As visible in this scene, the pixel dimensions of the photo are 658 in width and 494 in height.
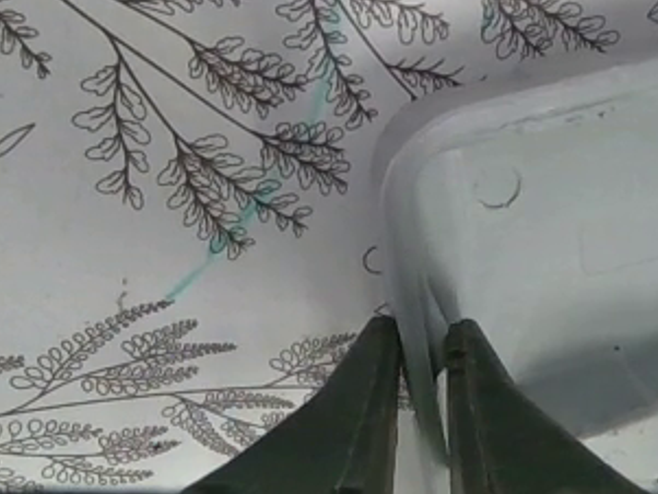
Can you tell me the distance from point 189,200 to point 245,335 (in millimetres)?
27

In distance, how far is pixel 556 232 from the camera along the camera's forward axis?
15.0 centimetres

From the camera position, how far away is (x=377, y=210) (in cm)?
14.2

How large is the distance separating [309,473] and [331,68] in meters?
0.07

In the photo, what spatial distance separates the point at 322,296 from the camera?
5.86 inches

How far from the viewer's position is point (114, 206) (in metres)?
0.14

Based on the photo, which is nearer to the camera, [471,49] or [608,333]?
[471,49]

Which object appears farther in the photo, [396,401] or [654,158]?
[654,158]

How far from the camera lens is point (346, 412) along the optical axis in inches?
3.98

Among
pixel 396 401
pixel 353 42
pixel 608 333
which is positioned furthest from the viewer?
pixel 608 333

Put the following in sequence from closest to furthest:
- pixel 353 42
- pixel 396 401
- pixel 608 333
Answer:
1. pixel 396 401
2. pixel 353 42
3. pixel 608 333

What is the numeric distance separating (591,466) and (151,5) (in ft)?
0.29

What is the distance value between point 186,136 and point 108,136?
0.01 metres

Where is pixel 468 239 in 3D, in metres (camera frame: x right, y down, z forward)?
(0.025, -0.001, 0.147)

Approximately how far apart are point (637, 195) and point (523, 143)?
25 millimetres

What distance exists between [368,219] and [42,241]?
51 mm

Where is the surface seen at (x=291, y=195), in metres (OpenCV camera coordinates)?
(-0.006, -0.008, 0.140)

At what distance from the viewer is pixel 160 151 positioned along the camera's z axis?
0.13 m

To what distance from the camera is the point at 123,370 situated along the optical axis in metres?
0.15

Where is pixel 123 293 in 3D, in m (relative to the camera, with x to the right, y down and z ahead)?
(-0.033, 0.008, 0.143)

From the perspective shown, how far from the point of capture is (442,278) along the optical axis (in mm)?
150

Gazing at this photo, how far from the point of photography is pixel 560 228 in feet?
0.49
